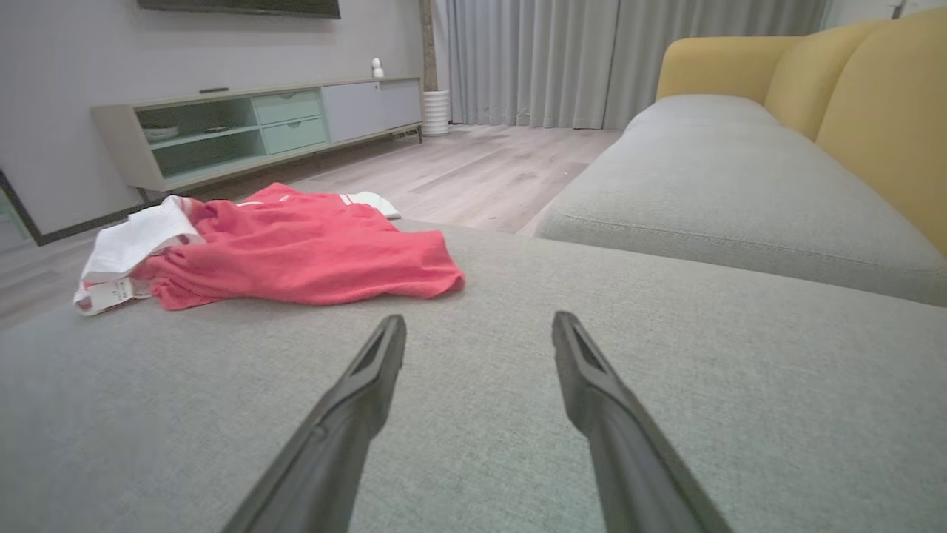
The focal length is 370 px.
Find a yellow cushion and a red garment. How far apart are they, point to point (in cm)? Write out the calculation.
Yellow cushion: at (814, 61), depth: about 129.0 cm
Red garment: at (314, 250), depth: about 31.8 cm
Gap in the image plane: about 164.2 cm
Depth gap = 129.0 - 31.8 = 97.2 cm
Straight-line distance = sqrt(gap in the image plane^2 + depth gap^2) = sqrt(164.2^2 + 97.2^2) = 190.8 cm
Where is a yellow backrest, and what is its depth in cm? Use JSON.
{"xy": [866, 124], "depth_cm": 82.0}
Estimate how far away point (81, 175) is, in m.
1.58
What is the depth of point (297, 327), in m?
0.28
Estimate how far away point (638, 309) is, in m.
0.28
